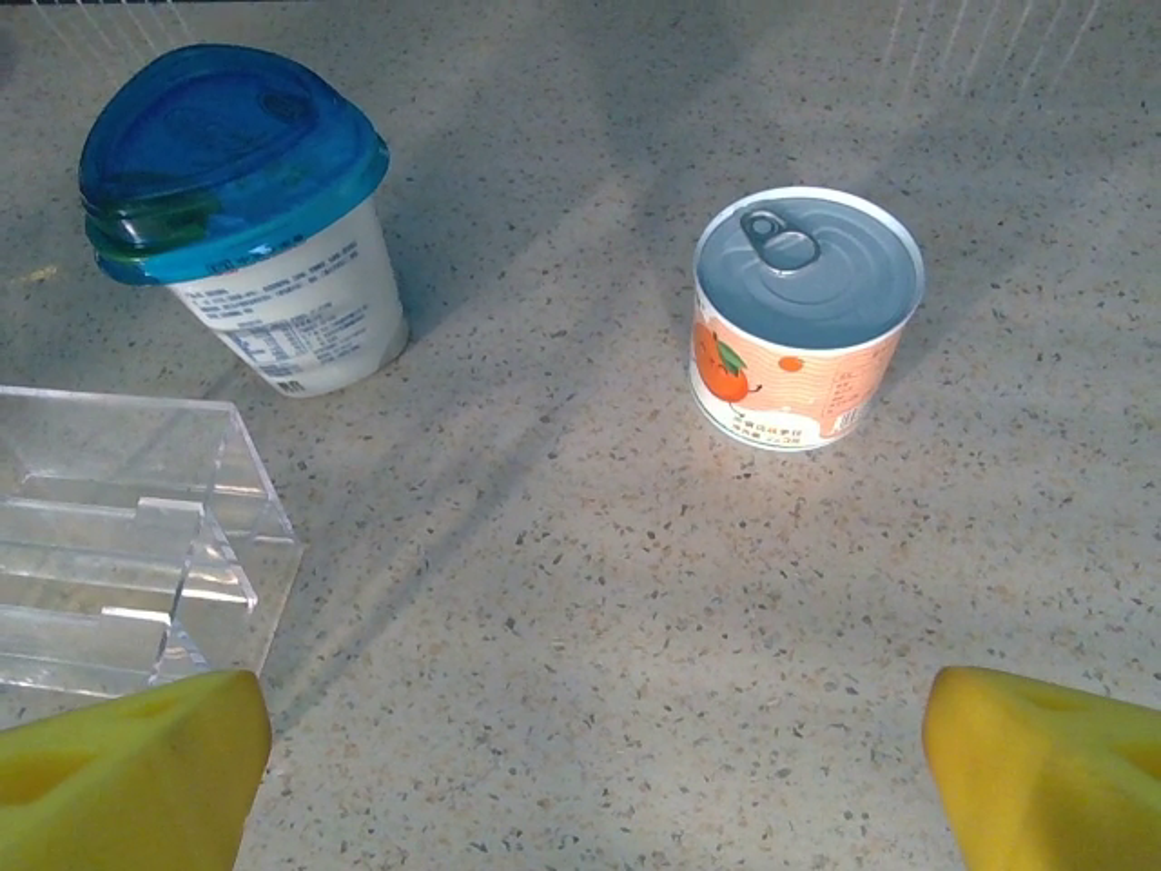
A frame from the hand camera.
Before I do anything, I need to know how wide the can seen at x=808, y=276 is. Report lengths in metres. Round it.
approximately 0.07 metres
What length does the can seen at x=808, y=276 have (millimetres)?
approximately 94 millimetres
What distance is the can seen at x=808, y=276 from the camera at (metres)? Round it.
approximately 0.23 metres
